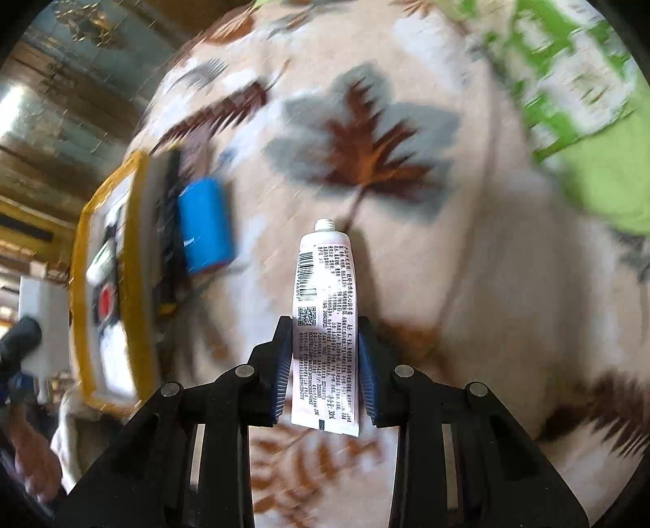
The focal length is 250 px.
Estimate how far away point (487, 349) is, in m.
0.10
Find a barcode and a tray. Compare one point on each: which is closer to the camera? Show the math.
Barcode: pixel (306, 274), depth ≈ 12.1 cm
Tray: pixel (132, 252), depth ≈ 18.9 cm
Comparison: 12.1 < 18.9
Answer: barcode
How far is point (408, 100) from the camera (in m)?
0.14
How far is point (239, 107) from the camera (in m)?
0.21
